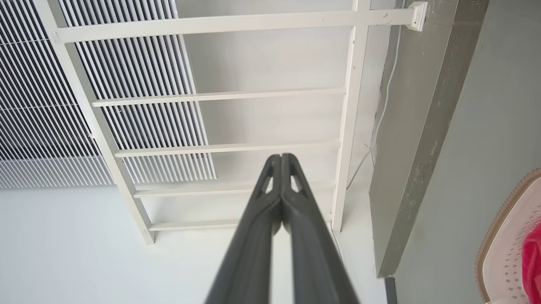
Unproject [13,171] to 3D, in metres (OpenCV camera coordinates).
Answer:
(-1.250, 0.098, 1.148)

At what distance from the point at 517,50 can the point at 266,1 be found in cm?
70.6

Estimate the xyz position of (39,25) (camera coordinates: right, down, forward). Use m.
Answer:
(-0.758, -0.414, 0.754)

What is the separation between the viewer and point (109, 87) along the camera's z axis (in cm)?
79.4

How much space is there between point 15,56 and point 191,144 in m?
0.697

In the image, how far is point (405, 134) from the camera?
29.74 inches

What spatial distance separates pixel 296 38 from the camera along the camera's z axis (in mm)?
873

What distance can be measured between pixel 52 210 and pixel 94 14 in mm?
1001

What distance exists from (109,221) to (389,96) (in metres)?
1.329

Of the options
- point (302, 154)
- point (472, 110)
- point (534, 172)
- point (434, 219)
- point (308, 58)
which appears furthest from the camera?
point (302, 154)

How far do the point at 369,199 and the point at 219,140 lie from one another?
0.727 meters

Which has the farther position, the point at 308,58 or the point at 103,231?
the point at 103,231

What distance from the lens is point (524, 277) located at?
36.7cm

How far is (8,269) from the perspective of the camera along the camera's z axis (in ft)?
3.652

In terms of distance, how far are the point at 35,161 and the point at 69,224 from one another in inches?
13.14

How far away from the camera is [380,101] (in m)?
0.940

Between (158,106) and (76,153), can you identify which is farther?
(76,153)

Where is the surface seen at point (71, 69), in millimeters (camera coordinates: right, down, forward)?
(-574, -237, 683)

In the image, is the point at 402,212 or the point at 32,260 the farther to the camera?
the point at 32,260

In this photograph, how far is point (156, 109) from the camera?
80.9cm

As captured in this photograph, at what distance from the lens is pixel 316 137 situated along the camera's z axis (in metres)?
1.095

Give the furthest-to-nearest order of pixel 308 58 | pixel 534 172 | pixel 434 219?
1. pixel 308 58
2. pixel 434 219
3. pixel 534 172

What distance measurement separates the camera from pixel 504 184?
49.6 cm
